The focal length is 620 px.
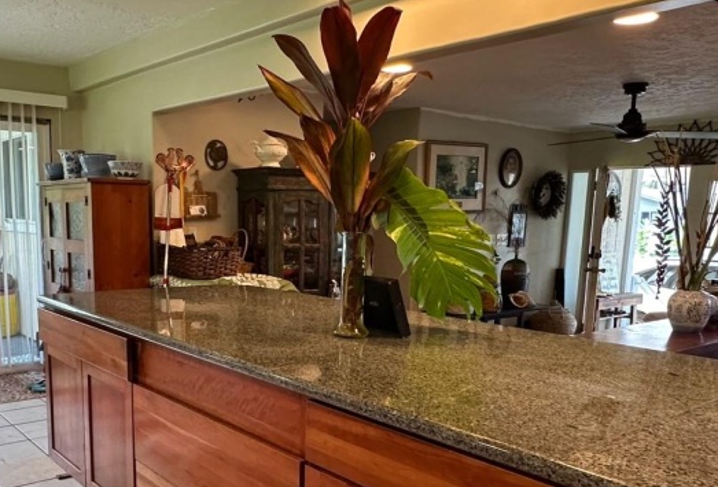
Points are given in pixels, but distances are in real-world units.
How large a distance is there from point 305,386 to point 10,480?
224cm

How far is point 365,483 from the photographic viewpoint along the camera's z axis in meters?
1.31

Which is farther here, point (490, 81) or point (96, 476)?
point (490, 81)

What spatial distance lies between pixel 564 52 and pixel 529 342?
2250mm

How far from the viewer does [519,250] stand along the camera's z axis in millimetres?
6666

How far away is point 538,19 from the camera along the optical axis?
2.02 meters

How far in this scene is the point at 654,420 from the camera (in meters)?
1.19

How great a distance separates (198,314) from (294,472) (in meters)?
0.96

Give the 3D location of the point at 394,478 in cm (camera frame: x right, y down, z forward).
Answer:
(7, 48, 125)

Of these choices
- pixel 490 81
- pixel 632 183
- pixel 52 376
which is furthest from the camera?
pixel 632 183

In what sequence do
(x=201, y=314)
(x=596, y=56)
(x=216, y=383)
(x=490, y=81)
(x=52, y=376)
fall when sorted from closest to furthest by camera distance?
(x=216, y=383)
(x=201, y=314)
(x=52, y=376)
(x=596, y=56)
(x=490, y=81)

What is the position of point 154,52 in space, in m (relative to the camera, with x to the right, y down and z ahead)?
(-1.25, -1.16, 3.77)

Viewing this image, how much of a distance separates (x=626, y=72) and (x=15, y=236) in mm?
4446

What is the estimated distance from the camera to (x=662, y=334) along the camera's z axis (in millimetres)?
3419

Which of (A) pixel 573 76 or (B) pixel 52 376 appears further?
(A) pixel 573 76

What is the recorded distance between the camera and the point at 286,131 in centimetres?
474

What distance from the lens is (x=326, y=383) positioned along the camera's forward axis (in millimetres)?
1398

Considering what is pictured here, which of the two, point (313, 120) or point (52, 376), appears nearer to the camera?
point (313, 120)

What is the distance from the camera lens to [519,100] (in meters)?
5.15

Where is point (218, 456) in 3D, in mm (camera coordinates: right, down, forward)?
(-409, 620, 1766)

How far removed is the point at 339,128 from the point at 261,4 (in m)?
1.50

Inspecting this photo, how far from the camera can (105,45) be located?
410 centimetres

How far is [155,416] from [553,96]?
3.99 m
